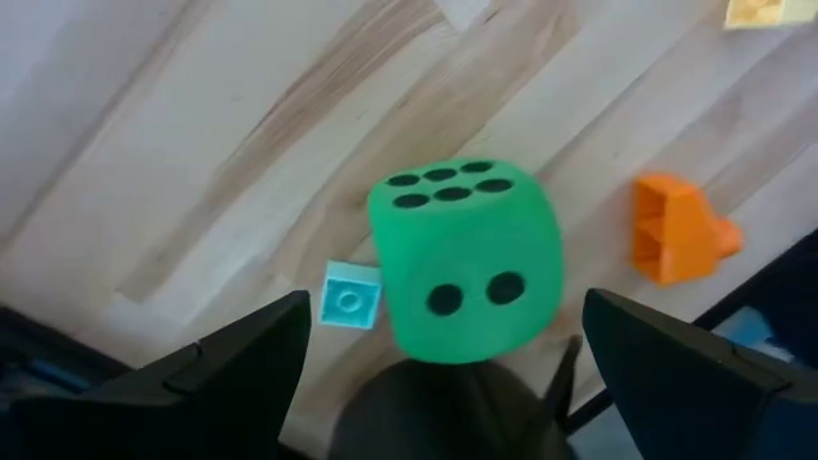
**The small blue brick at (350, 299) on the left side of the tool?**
Yes.

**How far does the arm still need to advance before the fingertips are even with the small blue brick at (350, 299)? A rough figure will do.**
12 centimetres.

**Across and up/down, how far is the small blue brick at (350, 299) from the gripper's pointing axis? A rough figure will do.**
5 centimetres to the left and 6 centimetres down.

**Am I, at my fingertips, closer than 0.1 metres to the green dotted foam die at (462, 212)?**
Yes.

